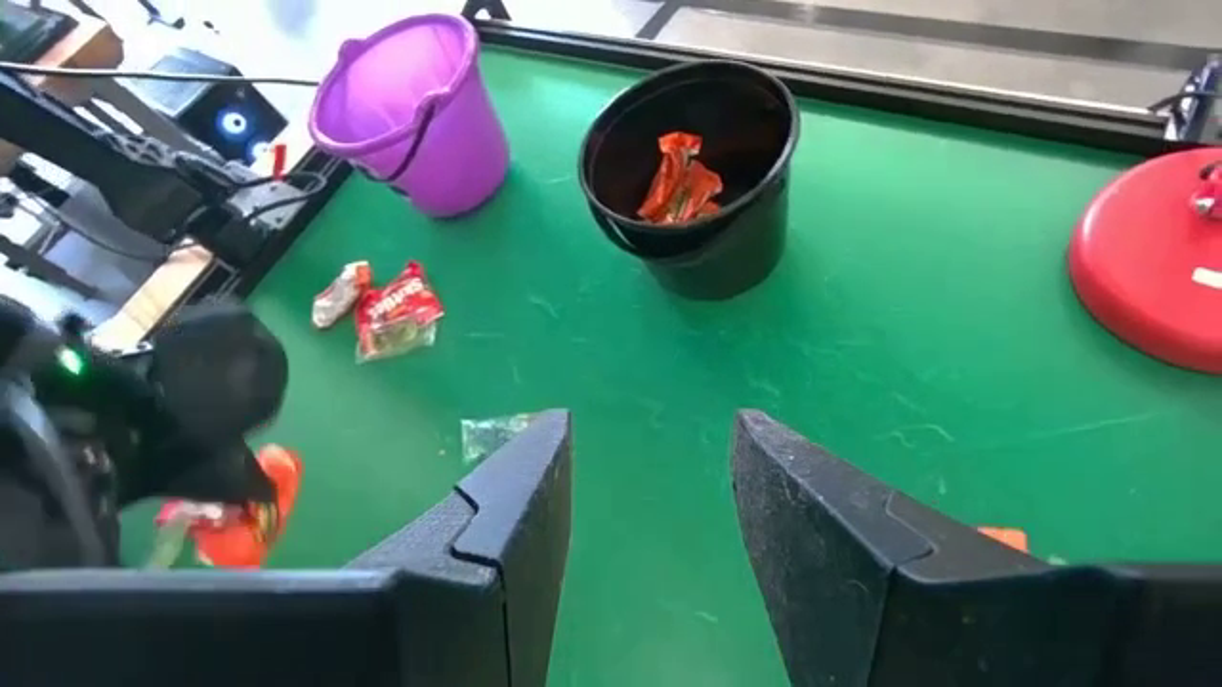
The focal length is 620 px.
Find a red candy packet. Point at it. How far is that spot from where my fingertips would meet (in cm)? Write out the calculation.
Where the fingertips would meet: at (667, 446), depth ≈ 10.9 cm
Red candy packet: at (401, 312), depth ≈ 56.6 cm
Forward = object depth - fingertip depth = 56.6 - 10.9 = 45.7 cm
Right of the fingertips ≈ -19.7 cm
Down from the fingertips ≈ -4.4 cm
Total distance = √(forward² + right² + down²) = √(45.7² + (-19.7)² + (-4.4)²) = 50.0 cm
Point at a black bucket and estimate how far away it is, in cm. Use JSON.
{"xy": [711, 256], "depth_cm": 40.3}
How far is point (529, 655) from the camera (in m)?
0.073
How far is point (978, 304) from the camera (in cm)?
40.7
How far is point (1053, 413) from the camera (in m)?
0.362
